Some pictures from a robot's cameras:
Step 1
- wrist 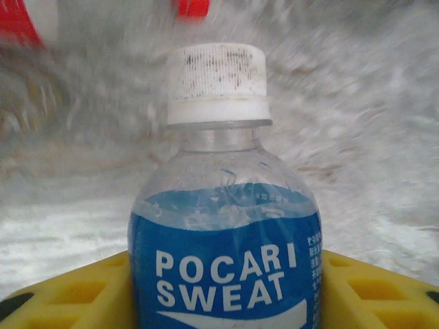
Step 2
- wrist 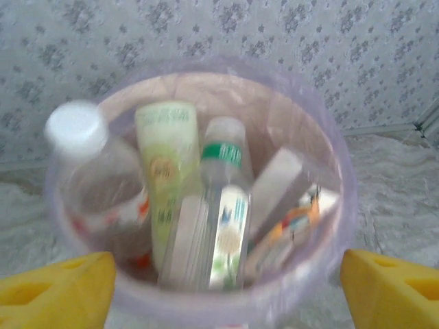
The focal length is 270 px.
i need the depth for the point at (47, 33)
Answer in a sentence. The camera is 398 millimetres from the point at (47, 33).
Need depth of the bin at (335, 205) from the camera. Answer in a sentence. It's 233 millimetres away.
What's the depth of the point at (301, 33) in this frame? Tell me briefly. Estimated at 496 millimetres.
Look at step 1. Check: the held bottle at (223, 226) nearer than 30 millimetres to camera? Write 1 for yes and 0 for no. 0
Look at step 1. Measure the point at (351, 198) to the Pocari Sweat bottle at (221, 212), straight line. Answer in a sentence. I get 184 millimetres.
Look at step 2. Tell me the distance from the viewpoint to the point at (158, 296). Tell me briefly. Around 177 millimetres.
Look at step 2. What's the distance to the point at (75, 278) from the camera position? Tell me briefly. Depth: 71 millimetres.
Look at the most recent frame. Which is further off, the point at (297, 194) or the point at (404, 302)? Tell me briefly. The point at (297, 194), I'd say.
